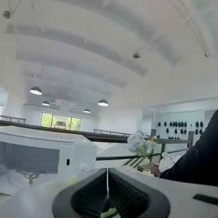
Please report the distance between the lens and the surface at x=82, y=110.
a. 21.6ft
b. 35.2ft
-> a. 21.6ft
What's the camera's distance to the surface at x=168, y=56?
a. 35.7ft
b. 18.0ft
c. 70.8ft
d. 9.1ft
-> d. 9.1ft
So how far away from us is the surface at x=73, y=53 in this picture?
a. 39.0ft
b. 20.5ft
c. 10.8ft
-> c. 10.8ft
